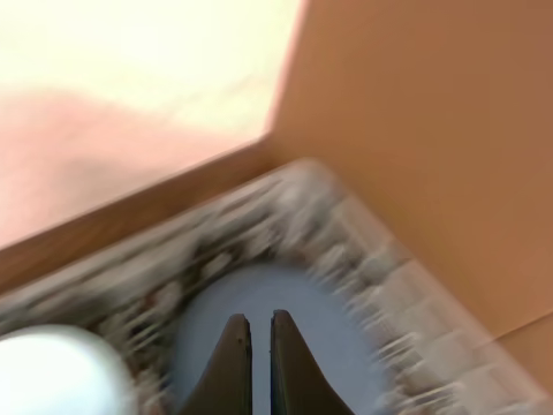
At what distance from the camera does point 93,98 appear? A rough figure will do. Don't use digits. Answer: Thirty-five centimetres.
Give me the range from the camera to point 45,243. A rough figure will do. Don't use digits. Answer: Forty-two centimetres.
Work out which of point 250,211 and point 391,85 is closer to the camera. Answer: Point 391,85.
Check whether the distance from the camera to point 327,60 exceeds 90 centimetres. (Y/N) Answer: N.
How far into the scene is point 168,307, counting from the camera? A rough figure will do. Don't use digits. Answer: Forty centimetres.
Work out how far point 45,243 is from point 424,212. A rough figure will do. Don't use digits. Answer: Forty-three centimetres.
